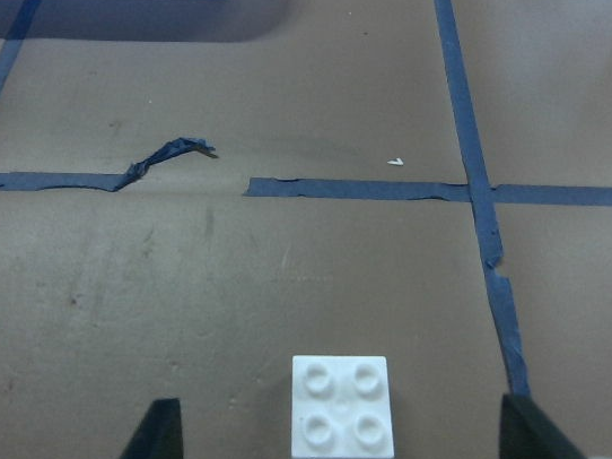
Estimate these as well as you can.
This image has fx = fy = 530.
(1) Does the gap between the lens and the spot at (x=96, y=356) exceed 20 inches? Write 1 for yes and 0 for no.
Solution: 0
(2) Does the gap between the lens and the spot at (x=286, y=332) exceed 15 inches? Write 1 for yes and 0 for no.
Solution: 0
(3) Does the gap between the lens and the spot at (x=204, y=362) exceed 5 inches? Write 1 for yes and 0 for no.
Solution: 1
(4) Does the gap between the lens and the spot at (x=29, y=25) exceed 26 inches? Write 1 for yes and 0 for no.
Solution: 0
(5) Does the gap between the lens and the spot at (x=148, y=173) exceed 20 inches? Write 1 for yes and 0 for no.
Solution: 0
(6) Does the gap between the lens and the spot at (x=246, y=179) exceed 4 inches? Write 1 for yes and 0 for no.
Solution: 1
